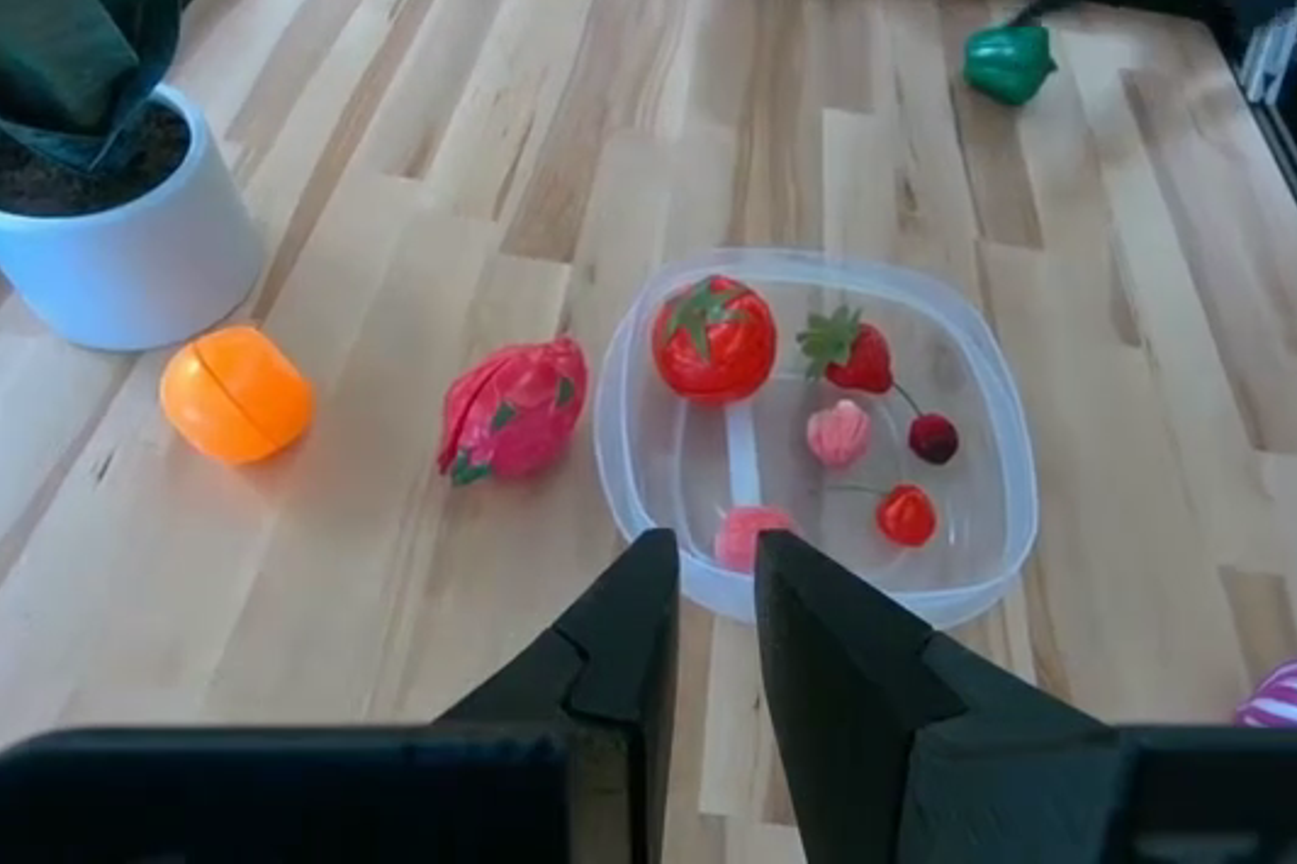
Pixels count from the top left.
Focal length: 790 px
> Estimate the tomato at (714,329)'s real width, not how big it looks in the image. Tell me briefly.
Somewhere near 5.3 cm.
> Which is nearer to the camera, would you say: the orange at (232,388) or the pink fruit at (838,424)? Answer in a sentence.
It's the orange.
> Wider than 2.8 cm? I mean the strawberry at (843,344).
Yes.
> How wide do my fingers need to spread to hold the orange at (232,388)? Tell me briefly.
5.2 cm
